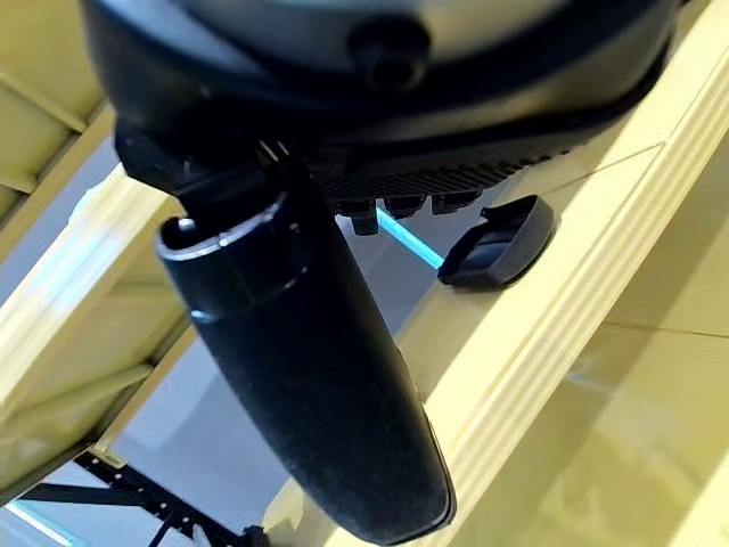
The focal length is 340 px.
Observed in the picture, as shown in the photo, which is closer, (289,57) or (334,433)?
(289,57)

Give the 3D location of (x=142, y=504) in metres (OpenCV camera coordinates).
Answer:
(-0.458, 0.461, 0.721)

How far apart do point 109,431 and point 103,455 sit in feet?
0.17

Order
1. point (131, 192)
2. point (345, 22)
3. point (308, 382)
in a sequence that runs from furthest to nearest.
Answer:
point (131, 192), point (308, 382), point (345, 22)

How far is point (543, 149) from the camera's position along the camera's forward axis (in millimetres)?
65

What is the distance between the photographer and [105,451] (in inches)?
28.01

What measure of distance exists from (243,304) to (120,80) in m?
0.04

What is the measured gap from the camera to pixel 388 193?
77 mm

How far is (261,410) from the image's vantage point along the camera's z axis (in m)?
0.07

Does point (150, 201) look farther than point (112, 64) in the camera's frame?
Yes

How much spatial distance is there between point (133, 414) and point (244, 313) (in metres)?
0.85

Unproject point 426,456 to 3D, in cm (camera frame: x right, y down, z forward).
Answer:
(1.5, 4.1, 8.1)

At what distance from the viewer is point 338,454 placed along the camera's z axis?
7.2 centimetres

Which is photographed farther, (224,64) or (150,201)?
(150,201)

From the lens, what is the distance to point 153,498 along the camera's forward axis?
2.413 feet

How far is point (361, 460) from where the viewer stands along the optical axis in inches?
2.93

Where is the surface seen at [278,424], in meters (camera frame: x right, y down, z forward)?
(-0.017, 0.028, 0.068)

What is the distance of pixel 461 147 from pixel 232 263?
0.04m

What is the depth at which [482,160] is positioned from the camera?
66mm

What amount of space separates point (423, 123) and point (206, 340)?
0.177ft

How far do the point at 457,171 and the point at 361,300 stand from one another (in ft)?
0.11

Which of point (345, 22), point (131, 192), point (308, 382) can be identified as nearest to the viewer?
point (345, 22)

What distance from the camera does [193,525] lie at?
29.43 inches
